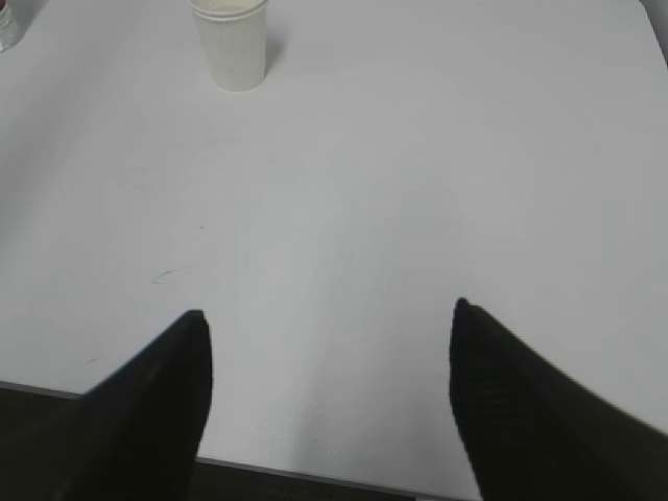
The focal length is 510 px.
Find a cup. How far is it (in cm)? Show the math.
Position in the image: (231, 25)
Opposite edges: (203, 45), (265, 45)
Size in pixels = 265 − 203 = 62 px
Real size ≈ 5.6 cm
Depth = focal length × real size / size in pixels = 510 × 5.6 / 62 = 46.1 cm
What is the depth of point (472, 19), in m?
0.59
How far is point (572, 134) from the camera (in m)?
0.48
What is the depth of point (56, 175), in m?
0.43
